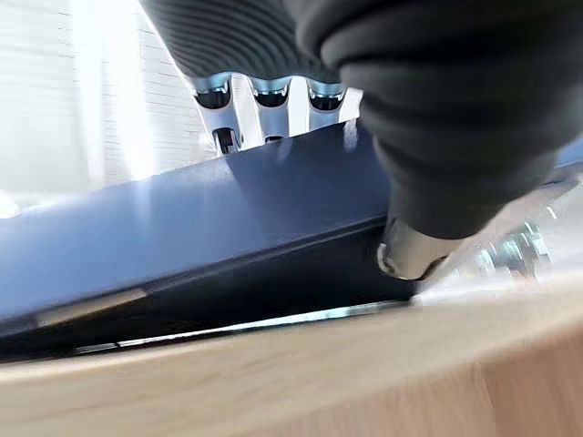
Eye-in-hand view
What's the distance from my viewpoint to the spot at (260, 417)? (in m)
Approximately 0.100 meters.
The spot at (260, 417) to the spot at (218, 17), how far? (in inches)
That's roughly 4.6 inches.
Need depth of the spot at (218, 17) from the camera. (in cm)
The camera is 6.2 centimeters from the spot at (218, 17).
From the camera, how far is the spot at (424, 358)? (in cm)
Looks like 13.1 centimeters.
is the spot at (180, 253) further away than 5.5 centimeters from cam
yep
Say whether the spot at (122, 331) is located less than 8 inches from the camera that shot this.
yep
